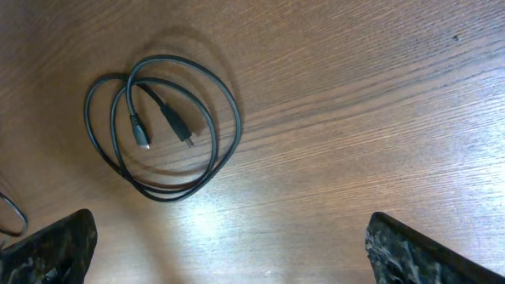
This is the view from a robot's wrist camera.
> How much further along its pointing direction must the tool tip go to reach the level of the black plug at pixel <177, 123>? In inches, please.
The approach depth from the fingertips to the black plug at pixel <177, 123> is about 7.5 inches.
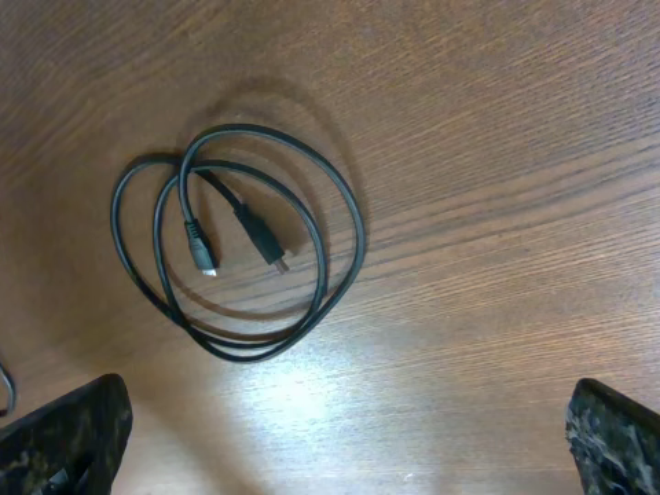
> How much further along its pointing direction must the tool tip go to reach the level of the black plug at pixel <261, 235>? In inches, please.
The approach depth from the fingertips to the black plug at pixel <261, 235> is about 7.5 inches.
